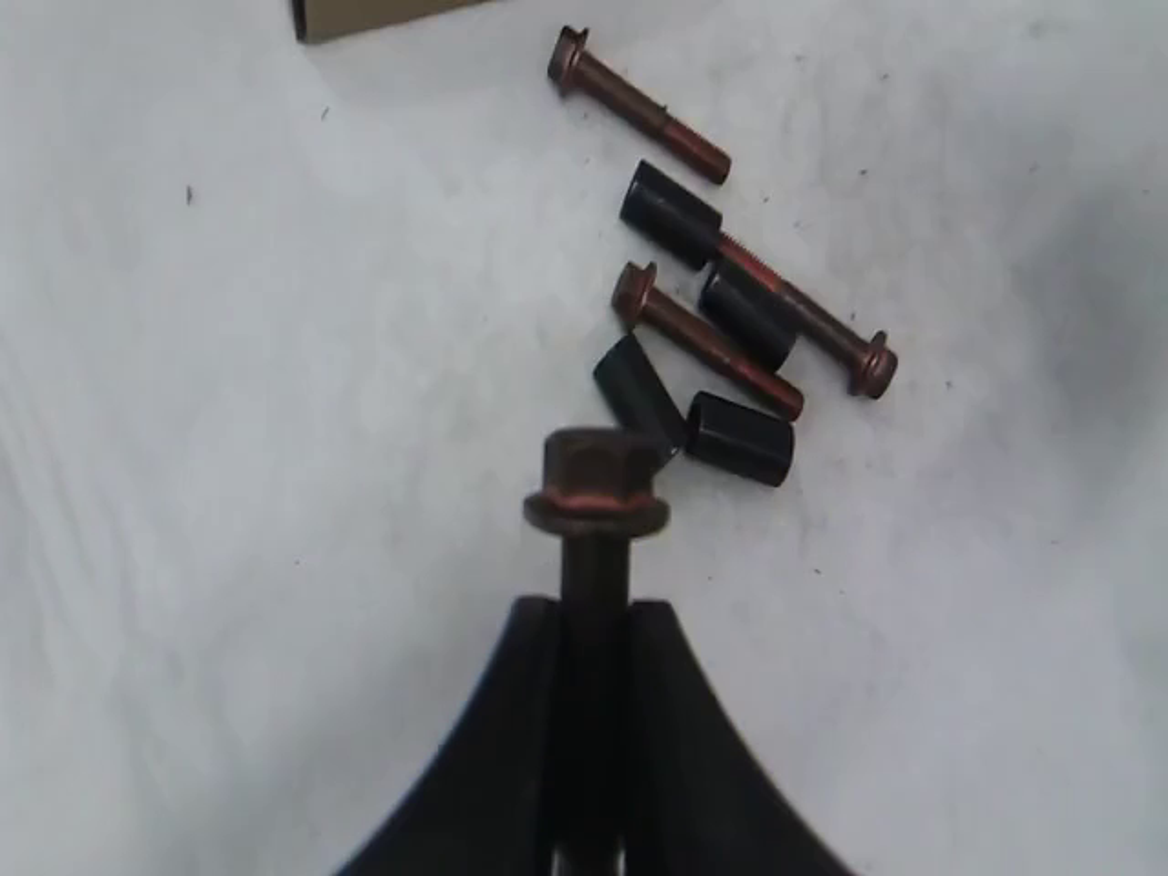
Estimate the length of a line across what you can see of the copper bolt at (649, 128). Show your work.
Real size: about 6.4 cm
Endpoints: (556, 46), (702, 175)
Apparent size = sqrt((702 - 556)^2 + (175 - 46)^2) = 195 px
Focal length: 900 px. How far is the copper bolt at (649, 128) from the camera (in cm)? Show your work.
Depth = focal length * real size / apparent size = 900 * 6.4 / 195 = 29.5 cm
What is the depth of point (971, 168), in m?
0.326
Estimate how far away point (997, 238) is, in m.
0.319
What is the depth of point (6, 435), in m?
0.259
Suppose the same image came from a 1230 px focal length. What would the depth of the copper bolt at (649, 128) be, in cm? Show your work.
Depth = focal length * real size / apparent size = 1230 * 6.4 / 195 = 40.4 cm
